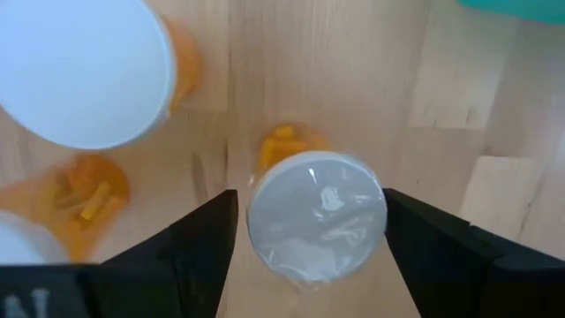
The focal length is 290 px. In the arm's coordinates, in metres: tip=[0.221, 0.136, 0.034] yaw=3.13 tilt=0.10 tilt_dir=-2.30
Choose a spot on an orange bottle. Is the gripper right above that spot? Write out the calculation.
Orange bottle: pixel (315, 216)
Where the gripper would land: (310, 208)
Offset right in the image ≈ -0.001 m
Offset up in the image ≈ 0.005 m, ignoring height (the point only appears below the landing spot because of the viewpoint)
Image right, in the arm's axes = (cos(yaw), sin(yaw)) = (cos(3.13), sin(3.13)) = (-1.000, 0.012)
Image up, in the arm's axes = (-sin(yaw), cos(yaw)) = (-0.012, -1.000)
Move = offset right · image right + offset up · image up = -0.001 · (-1.000, 0.012) + 0.005 · (-0.012, -1.000) = (0.001, -0.005) m
Target = tip + move = (0.221, 0.136) + (0.001, -0.005) = (0.222, 0.131) m
Length of the move = √(0.001² + (-0.005)²) = 0.005 m
Lined up (within 0.02 m)? 0.005 < 0.02, so yes
